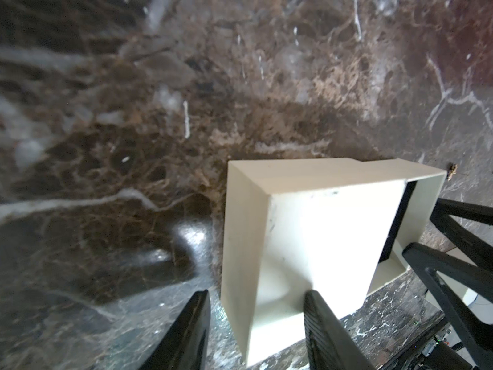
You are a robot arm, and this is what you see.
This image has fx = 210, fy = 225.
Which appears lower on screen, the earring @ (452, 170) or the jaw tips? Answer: the jaw tips
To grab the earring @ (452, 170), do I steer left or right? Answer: right
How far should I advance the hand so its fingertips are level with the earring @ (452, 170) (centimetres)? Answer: 13.1 centimetres
